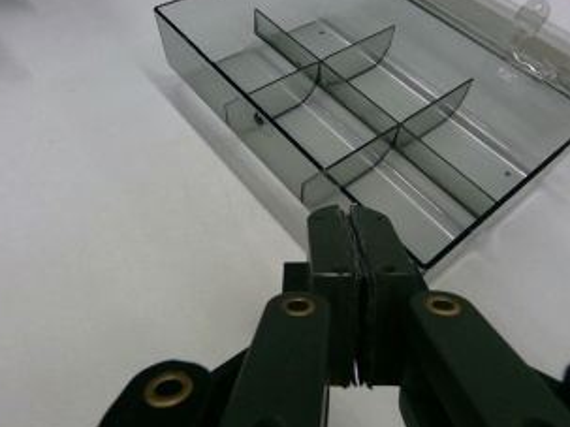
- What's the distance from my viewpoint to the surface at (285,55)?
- 243 mm
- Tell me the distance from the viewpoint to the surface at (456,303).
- 68 mm
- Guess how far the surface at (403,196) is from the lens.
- 200 mm
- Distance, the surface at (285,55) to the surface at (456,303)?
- 208 mm
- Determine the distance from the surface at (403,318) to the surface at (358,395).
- 92 mm
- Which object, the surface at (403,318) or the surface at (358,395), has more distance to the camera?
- the surface at (358,395)
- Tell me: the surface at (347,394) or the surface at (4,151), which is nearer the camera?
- the surface at (347,394)
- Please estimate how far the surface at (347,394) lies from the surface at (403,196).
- 97 mm
